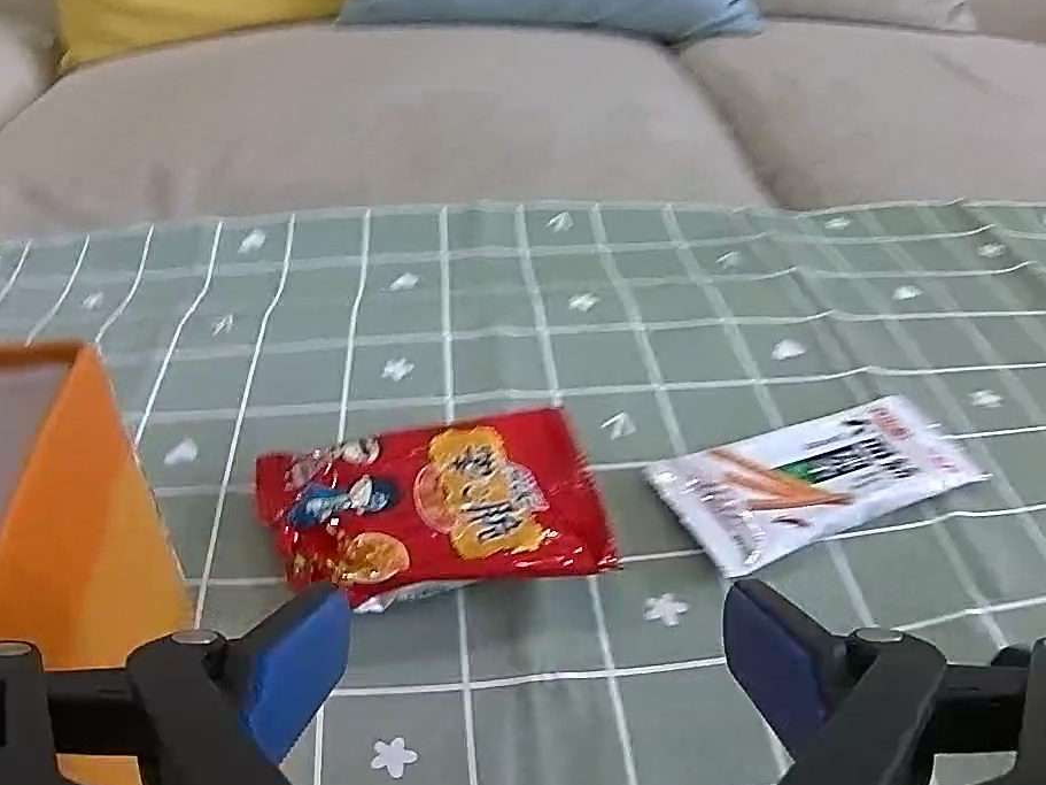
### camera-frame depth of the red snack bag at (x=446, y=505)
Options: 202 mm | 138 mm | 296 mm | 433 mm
296 mm

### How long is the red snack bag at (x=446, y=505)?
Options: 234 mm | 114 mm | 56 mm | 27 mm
114 mm

